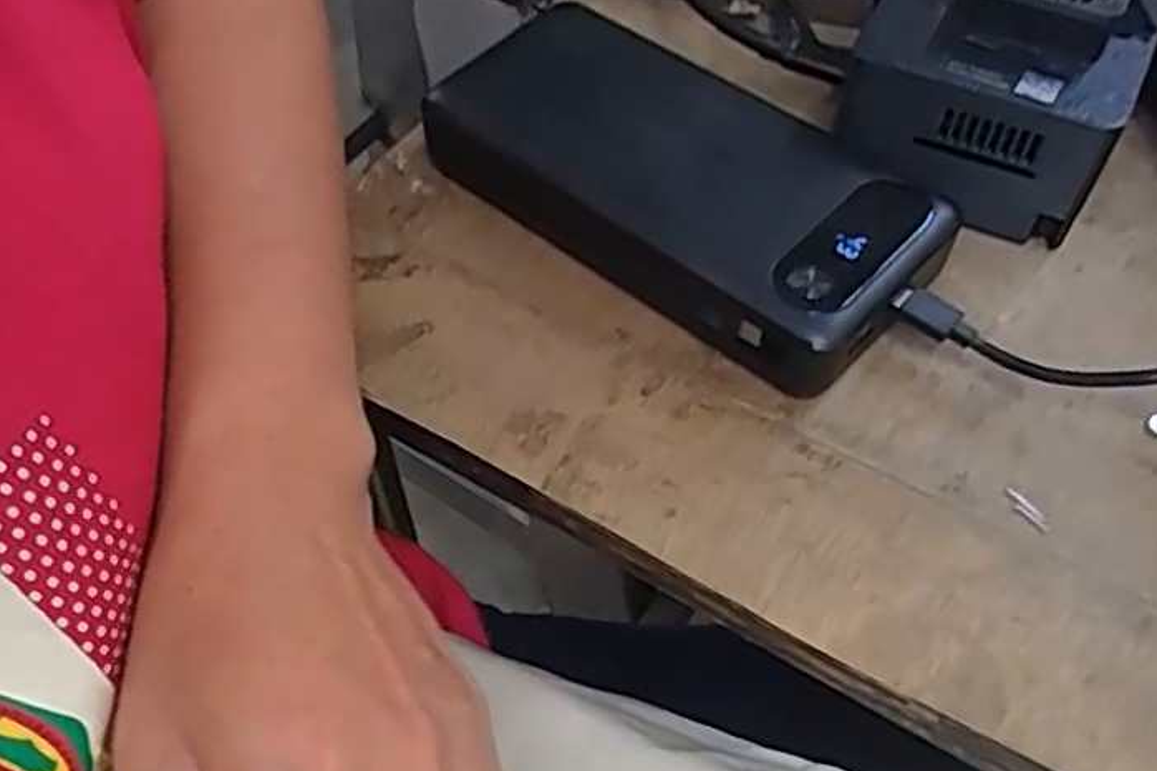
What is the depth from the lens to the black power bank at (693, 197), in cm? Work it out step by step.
Edges: (471, 63), (889, 325)
Real span across the line of sight ≈ 14.8 cm
Span in pixels = √((889 − 471)² + (325 − 63)²) = 493 px
Focal length ≈ 1010 px
Distance from the camera = focal length × real span / span in pixels = 1010 × 14.8 / 493 = 30.3 cm
